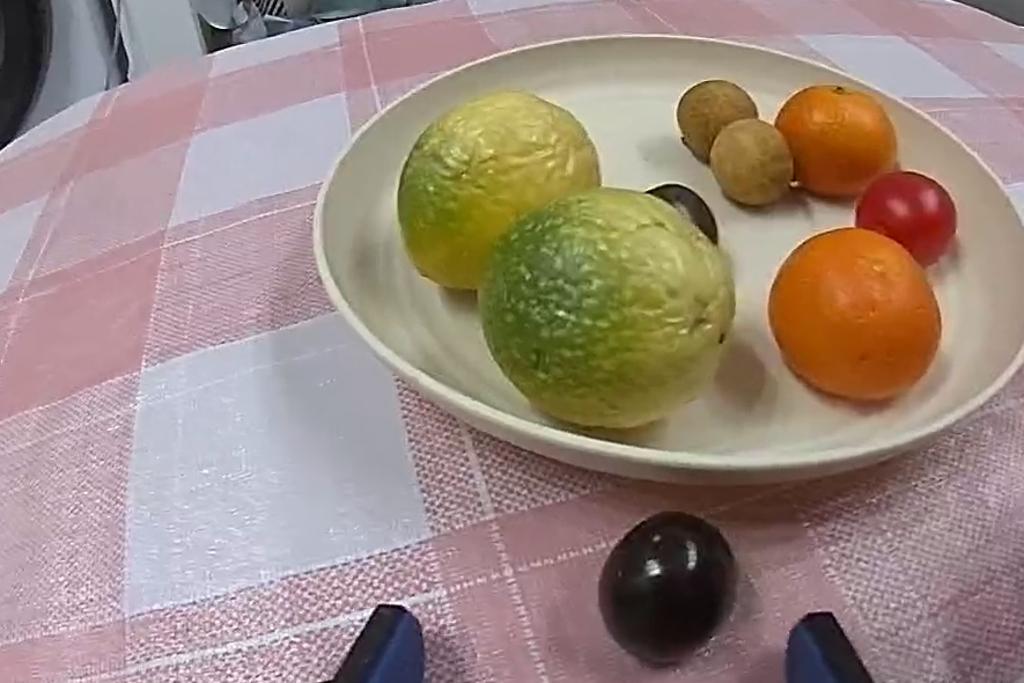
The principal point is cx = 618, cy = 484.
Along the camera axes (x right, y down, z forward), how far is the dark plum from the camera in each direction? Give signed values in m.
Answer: (0.010, 0.024, 0.113)
